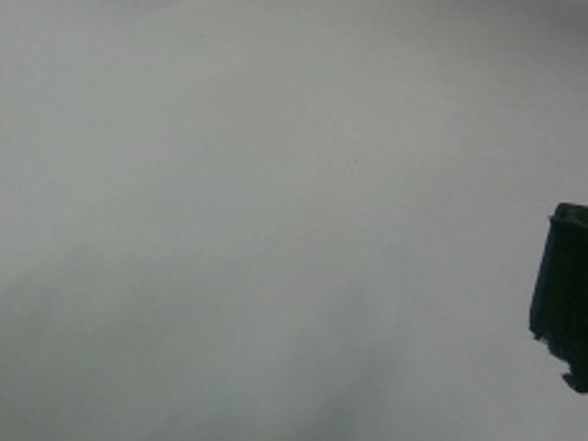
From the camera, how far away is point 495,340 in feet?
0.601

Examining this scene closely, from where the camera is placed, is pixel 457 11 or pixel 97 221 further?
pixel 457 11

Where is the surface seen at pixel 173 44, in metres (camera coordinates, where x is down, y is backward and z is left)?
(-0.078, -0.237, 0.054)

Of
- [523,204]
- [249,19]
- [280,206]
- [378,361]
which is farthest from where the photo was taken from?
[249,19]

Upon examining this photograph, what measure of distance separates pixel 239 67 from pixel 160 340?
0.438 ft

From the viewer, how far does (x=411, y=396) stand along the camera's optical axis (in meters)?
0.164

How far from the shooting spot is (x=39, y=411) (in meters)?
0.131

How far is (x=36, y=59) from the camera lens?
8.23 inches

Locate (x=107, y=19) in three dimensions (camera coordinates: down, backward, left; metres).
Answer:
(-0.092, -0.237, 0.084)

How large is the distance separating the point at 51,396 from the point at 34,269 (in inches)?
1.54

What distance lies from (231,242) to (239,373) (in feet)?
0.146

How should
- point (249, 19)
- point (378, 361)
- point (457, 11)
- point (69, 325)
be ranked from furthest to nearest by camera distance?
1. point (457, 11)
2. point (249, 19)
3. point (378, 361)
4. point (69, 325)

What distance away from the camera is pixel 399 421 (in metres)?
0.158

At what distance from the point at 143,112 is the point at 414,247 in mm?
111

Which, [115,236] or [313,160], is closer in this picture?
[115,236]

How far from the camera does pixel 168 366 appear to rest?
0.148 meters

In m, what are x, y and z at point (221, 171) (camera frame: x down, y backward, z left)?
(-0.018, -0.198, 0.027)

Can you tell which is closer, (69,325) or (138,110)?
(69,325)

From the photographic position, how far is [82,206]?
6.77 inches

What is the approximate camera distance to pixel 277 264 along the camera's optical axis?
17.9 cm

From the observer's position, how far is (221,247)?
17.7 centimetres

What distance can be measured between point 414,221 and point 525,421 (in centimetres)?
7.2

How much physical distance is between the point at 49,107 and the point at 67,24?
0.182 ft
